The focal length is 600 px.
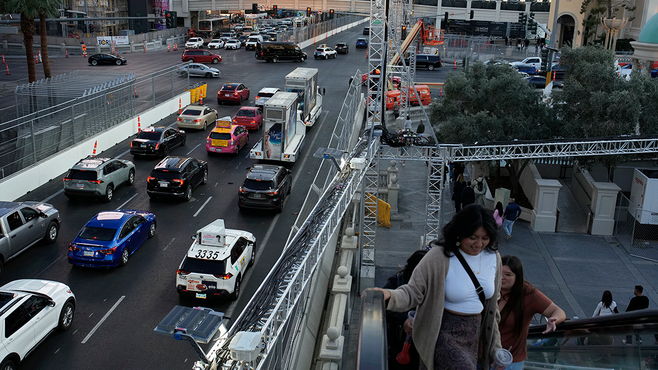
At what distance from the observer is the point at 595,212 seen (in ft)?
69.9

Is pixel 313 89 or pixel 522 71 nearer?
pixel 313 89

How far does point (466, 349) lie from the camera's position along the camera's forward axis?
3.99 metres

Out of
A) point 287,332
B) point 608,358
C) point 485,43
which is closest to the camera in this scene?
point 608,358

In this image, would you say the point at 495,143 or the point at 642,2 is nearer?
the point at 495,143

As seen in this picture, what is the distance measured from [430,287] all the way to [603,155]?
792 inches

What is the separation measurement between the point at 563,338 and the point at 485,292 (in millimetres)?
2077

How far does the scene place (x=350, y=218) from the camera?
20.9 m

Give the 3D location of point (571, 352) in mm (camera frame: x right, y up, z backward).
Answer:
(2199, -1527, -5458)

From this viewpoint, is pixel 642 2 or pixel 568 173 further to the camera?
pixel 642 2

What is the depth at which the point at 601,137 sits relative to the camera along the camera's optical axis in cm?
2036

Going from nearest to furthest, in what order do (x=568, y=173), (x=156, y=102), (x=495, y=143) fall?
(x=495, y=143) < (x=568, y=173) < (x=156, y=102)

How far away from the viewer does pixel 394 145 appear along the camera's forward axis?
1909 cm

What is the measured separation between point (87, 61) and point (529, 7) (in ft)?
166

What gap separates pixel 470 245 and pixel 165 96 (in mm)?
34515

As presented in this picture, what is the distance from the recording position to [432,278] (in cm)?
390

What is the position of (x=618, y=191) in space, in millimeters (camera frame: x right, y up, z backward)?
(10262, -238, -21392)

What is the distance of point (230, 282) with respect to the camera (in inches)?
604

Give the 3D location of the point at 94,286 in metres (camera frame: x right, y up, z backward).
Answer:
(-6.40, -2.77, -16.15)

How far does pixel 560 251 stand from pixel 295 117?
14.3 meters

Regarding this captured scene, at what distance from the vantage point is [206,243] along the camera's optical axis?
51.6 ft

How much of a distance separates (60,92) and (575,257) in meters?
23.6

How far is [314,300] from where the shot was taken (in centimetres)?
1426
